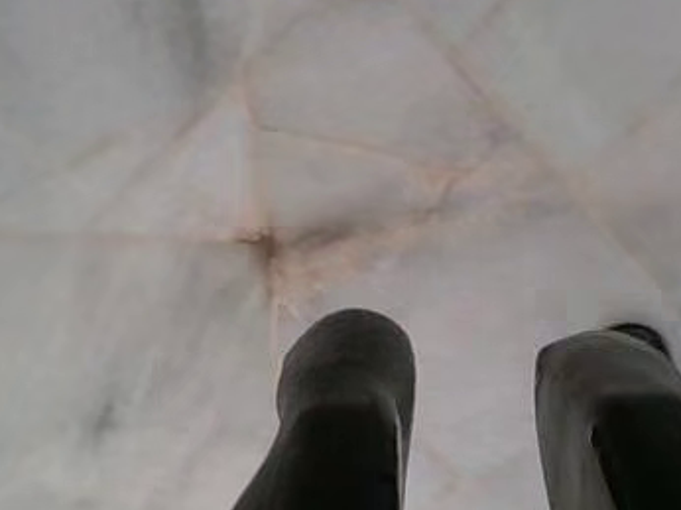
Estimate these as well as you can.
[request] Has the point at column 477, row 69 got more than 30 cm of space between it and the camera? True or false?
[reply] True
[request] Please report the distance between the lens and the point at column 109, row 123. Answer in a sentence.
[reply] Relative to the camera, the point at column 109, row 123 sits at a depth of 72.5 cm.
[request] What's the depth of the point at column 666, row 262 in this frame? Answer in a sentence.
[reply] The point at column 666, row 262 lies at roughly 60.9 cm from the camera.
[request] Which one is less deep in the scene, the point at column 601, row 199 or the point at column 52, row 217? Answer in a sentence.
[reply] Between the point at column 601, row 199 and the point at column 52, row 217, the one closer to the camera is the point at column 601, row 199.
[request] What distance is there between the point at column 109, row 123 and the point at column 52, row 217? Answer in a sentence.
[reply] As the crow flies, the point at column 109, row 123 to the point at column 52, row 217 is 10.0 cm.
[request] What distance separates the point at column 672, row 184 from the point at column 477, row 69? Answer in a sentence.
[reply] Taking depth into account, the point at column 672, row 184 and the point at column 477, row 69 are 17.9 cm apart.
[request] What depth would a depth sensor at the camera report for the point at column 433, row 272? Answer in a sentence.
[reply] The point at column 433, row 272 sits 65.3 cm from the camera.
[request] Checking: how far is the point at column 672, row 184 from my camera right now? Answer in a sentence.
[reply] The point at column 672, row 184 sits 60.9 cm from the camera.
